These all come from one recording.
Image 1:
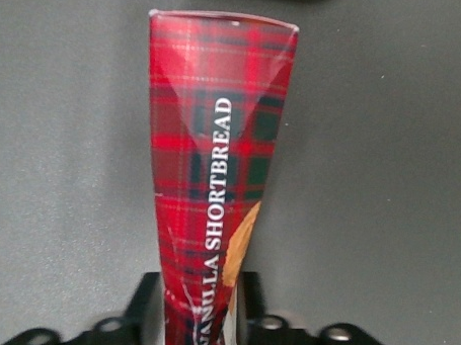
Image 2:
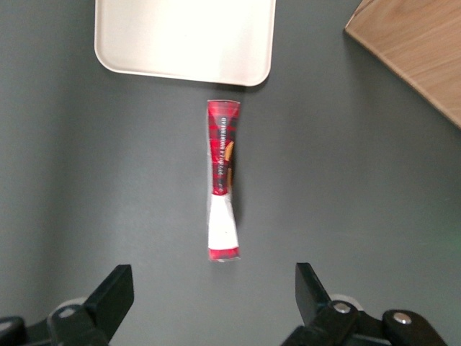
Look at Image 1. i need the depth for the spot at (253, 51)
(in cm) 9.8
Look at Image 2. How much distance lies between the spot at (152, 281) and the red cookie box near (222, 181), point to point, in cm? 23.6
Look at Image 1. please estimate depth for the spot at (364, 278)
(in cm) 23.5
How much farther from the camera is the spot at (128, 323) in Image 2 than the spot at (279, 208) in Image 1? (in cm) 24.7
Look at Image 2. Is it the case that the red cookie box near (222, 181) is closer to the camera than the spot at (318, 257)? yep
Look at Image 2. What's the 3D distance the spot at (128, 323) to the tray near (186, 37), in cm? 47.2
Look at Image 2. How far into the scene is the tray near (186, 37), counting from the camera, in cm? 42.4
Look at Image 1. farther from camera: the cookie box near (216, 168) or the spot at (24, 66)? spot at (24, 66)
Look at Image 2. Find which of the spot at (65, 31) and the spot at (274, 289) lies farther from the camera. spot at (274, 289)
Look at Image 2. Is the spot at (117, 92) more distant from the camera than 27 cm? yep
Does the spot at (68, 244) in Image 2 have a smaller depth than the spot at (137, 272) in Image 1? nope
